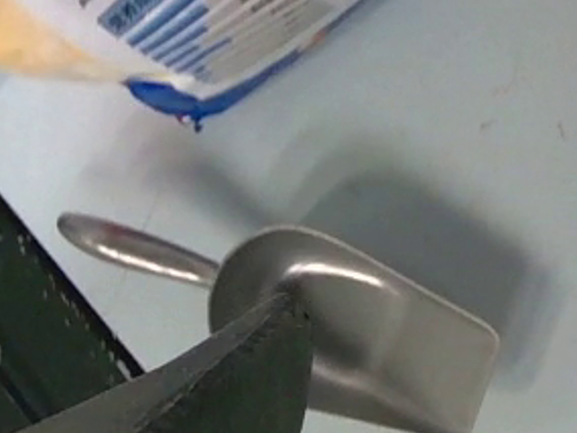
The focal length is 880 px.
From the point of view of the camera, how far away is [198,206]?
488 mm

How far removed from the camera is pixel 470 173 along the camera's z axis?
0.420 metres

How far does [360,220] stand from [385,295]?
0.138ft

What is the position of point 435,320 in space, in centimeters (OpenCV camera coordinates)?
(6.9, 4.8, 40.5)

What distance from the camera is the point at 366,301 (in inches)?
17.03

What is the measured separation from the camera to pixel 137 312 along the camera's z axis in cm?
50.1

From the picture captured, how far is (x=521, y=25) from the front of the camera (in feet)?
1.350

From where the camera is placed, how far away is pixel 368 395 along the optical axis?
420 mm

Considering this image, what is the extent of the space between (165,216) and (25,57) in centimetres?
15.0

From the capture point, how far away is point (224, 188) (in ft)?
1.578

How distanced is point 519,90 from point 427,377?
143 millimetres

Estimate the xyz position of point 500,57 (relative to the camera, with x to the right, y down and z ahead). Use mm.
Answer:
(103, -77, 415)

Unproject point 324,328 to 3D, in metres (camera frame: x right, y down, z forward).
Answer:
(0.019, 0.055, 0.443)

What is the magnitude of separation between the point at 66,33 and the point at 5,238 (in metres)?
0.211

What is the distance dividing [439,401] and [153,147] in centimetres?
21.2

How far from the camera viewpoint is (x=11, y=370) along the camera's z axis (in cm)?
53.1

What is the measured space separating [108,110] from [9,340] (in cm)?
13.8

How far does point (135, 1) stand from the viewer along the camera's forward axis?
358 millimetres
